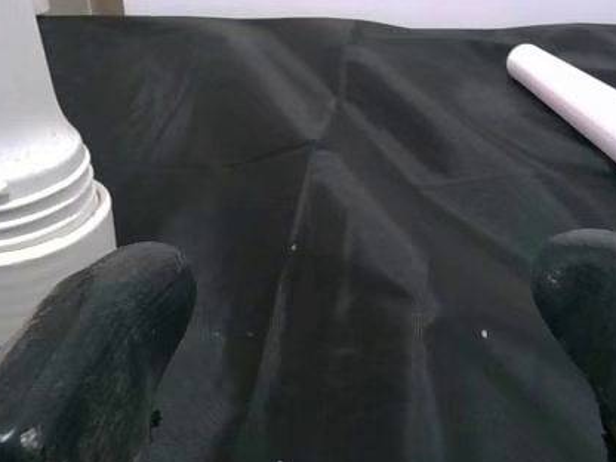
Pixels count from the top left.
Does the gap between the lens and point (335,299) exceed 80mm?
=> Yep.
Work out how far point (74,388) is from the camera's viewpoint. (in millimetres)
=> 63mm.
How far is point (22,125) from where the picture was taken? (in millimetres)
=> 155mm.
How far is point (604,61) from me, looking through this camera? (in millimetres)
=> 375mm.
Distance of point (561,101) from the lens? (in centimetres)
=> 30.3cm.
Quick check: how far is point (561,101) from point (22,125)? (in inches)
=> 10.1in.
